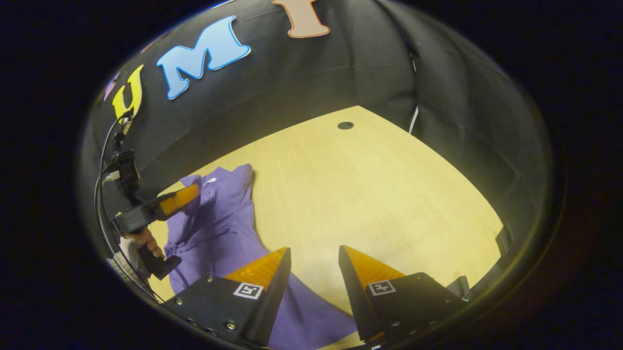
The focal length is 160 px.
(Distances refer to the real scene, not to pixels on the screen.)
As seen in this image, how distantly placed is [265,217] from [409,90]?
78.4 centimetres

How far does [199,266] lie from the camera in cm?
23.4

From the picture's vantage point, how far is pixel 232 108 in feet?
1.49

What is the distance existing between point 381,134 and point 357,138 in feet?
0.27

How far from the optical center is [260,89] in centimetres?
43.6

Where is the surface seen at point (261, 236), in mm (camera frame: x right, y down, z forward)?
(-104, 133, 284)

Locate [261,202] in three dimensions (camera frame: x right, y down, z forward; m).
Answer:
(-0.121, 0.063, 0.351)

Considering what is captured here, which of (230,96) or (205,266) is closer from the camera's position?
(205,266)

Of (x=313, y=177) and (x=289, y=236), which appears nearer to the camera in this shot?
(x=289, y=236)

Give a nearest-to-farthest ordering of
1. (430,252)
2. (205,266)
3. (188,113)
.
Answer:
(430,252), (205,266), (188,113)

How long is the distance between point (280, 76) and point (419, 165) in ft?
1.74

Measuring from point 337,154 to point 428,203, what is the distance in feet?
0.86

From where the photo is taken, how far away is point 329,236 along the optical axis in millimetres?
256

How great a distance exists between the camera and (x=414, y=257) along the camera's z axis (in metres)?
0.18

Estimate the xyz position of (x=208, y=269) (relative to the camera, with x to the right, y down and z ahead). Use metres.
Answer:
(-0.227, 0.223, 0.228)

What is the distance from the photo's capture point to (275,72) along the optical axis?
0.40 metres

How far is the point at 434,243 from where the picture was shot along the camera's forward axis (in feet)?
0.61

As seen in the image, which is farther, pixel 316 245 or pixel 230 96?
pixel 230 96

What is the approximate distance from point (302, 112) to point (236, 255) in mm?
578

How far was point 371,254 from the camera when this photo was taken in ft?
0.70

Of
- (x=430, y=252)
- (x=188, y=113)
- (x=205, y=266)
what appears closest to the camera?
(x=430, y=252)

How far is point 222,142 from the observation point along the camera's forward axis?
0.54m

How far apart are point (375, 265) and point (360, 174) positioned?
265 mm
